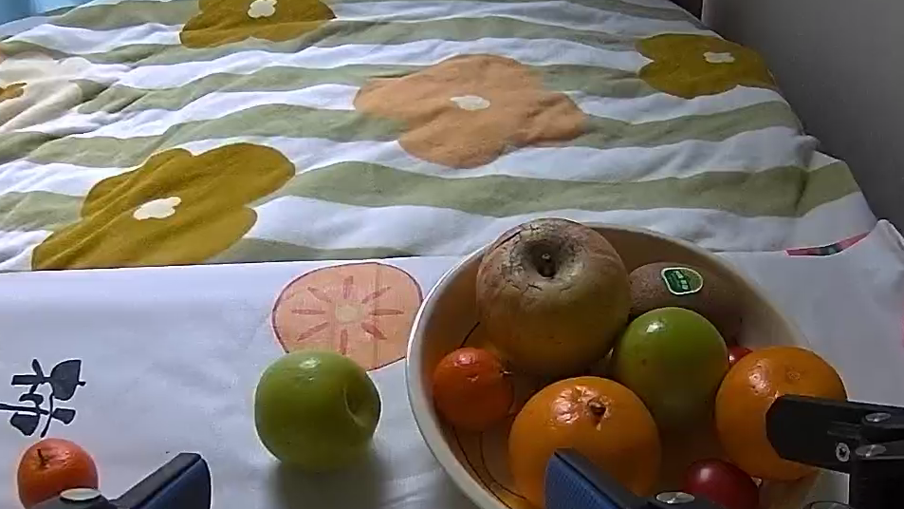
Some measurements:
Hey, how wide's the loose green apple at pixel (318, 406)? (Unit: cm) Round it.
Close to 5 cm.
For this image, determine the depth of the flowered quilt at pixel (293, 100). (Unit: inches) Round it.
Estimated at 36 in.
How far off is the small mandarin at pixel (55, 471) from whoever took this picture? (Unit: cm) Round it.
28 cm from the camera.
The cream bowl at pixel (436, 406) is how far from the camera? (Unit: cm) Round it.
30 cm or so.
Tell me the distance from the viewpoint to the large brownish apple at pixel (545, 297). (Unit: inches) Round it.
Approximately 12 in.
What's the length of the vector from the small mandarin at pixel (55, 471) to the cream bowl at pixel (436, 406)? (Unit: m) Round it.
Around 0.17 m, point to point.
